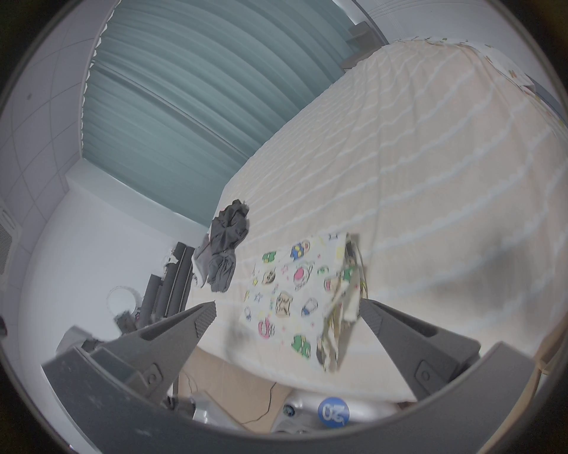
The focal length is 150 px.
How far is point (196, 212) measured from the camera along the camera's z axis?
2.42 meters

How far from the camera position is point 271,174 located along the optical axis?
2.500 ft

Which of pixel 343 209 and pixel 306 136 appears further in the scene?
pixel 306 136

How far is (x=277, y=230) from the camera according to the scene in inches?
19.29

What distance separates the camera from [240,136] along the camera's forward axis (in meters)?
1.47

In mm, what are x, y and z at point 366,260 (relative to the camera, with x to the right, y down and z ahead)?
(145, 59, 247)

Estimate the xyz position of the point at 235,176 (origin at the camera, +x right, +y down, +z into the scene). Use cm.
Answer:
(-49.1, -51.1, 146.0)

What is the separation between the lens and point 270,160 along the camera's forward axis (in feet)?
2.91

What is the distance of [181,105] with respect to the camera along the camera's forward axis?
1111 mm

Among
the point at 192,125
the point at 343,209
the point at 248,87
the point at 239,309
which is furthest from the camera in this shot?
the point at 192,125

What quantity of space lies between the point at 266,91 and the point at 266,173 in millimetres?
994

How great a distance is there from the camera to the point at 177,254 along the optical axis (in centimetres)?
216.9

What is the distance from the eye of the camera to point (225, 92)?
1.10 meters

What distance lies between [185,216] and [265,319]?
280.0cm

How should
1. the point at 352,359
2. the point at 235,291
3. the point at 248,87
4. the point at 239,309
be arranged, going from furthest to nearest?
the point at 248,87 > the point at 235,291 > the point at 239,309 > the point at 352,359

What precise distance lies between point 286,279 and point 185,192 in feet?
7.77

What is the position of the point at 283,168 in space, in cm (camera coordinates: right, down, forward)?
(-0.2, -27.0, 68.6)

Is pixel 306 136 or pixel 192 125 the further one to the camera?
pixel 192 125

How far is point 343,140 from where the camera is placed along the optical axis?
1.449 feet

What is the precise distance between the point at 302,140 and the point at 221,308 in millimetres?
828

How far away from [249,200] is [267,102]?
43.81 inches

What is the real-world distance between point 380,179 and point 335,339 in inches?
12.29

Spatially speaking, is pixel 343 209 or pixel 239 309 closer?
pixel 343 209
